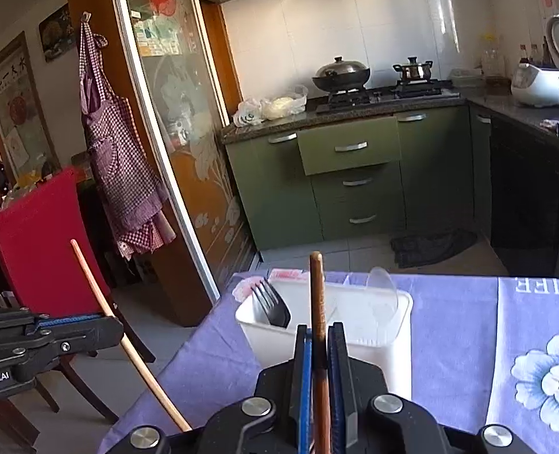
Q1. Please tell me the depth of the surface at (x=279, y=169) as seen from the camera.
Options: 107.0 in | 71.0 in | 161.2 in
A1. 71.0 in

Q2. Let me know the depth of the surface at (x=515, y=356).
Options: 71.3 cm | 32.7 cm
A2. 32.7 cm

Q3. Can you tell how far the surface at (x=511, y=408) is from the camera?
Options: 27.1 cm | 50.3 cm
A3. 27.1 cm

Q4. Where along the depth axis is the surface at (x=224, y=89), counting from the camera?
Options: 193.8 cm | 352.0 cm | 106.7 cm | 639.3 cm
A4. 193.8 cm

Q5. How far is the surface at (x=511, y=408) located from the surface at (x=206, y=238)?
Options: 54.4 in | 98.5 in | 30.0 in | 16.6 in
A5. 54.4 in

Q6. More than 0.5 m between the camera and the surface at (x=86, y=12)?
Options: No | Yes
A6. Yes

